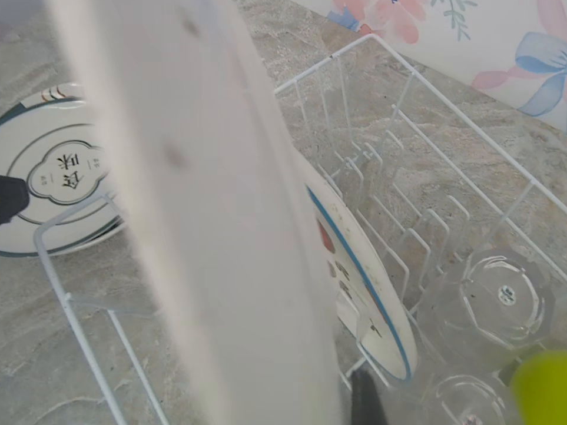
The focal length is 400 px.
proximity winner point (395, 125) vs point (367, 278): point (367, 278)
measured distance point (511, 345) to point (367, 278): 133 mm
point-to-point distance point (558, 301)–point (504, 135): 194 mm
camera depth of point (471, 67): 488 mm
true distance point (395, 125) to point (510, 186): 150 mm
